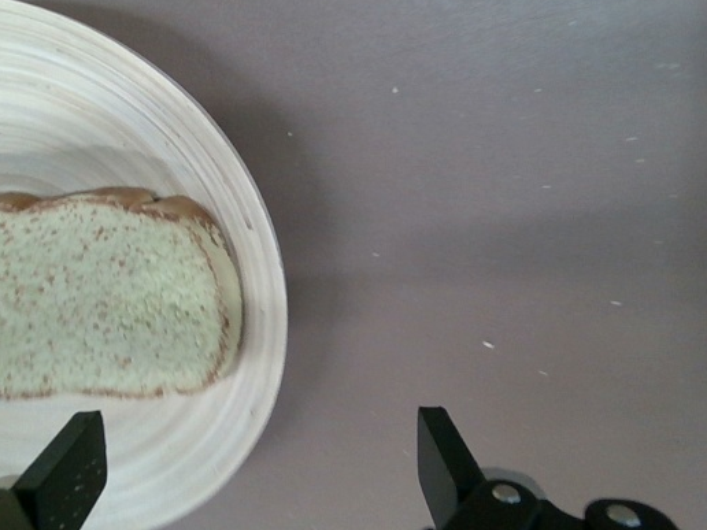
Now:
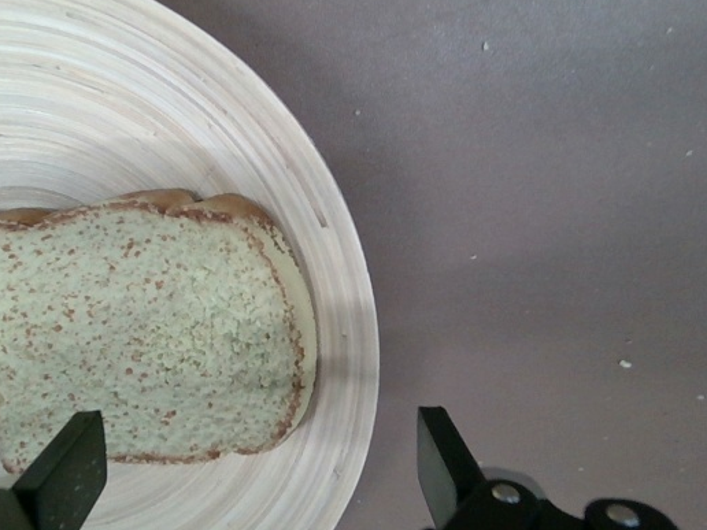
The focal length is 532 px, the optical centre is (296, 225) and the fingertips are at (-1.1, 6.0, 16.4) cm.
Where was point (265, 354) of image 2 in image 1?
[199, 320]
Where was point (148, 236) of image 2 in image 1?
[115, 225]
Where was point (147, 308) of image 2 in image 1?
[111, 280]
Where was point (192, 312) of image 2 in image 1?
[146, 286]
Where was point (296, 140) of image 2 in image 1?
[231, 164]
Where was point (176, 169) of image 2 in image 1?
[139, 172]
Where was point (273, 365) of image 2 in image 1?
[205, 329]
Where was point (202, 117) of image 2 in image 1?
[161, 136]
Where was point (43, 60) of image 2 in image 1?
[36, 81]
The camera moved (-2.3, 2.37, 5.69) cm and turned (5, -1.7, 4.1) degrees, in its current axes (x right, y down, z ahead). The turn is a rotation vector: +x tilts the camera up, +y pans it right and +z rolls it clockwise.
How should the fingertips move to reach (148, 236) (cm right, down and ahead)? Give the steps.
Match in image 1: (115, 225)
Lens distortion: small
Corrected for the turn = (115, 225) rotated by (-5, 1.7, -4.1) degrees = (134, 284)
Shift in y = 284 - 236 = 48 px
Pixels from centre = 284 - 225 = 59 px
Depth = (focal length × move down - pixels from centre × move ahead) / shift = (532 × 2.37 - 59 × 5.69) / 48 = (1260.84 - 335.71) / 48 = 925.13 / 48 = 19.3 cm
Right of the camera = (x - centre x) × depth / focal length = (148 - 296) × 19.3 / 532 = -5.4 cm
Down from the camera = (y - centre y) × depth / focal length = (236 - 225) × 19.3 / 532 = 0.4 cm
From the fingertips = (right, down, depth) - fingertips = (-5.4, 0.4, 19.3) - (-1.1, 6.0, 16.4) = (-4.3, -5.6, 2.9) cm
Between the fingers? no
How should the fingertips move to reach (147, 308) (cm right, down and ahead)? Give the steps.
Match in image 1: (111, 280)
Lens distortion: small
Corrected for the turn = (111, 280) rotated by (-5, 1.7, -4.1) degrees = (132, 339)
Shift in y = 339 - 308 = 31 px
Pixels from centre = 339 - 225 = 114 px
Depth = (focal length × move down - pixels from centre × move ahead) / shift = (532 × 2.37 - 114 × 5.69) / 31 = (1260.84 - 648.66) / 31 = 612.18 / 31 = 19.7 cm
Right of the camera = (x - centre x) × depth / focal length = (147 - 296) × 19.7 / 532 = -5.5 cm
Down from the camera = (y - centre y) × depth / focal length = (308 - 225) × 19.7 / 532 = 3.1 cm
From the fingertips = (right, down, depth) - fingertips = (-5.5, 3.1, 19.7) - (-1.1, 6.0, 16.4) = (-4.4, -2.9, 3.3) cm
Between the fingers? no
